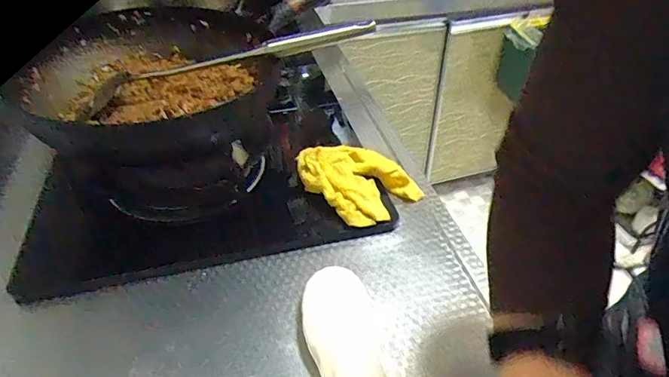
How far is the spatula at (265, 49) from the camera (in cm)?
54.3
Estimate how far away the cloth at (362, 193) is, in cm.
60.3
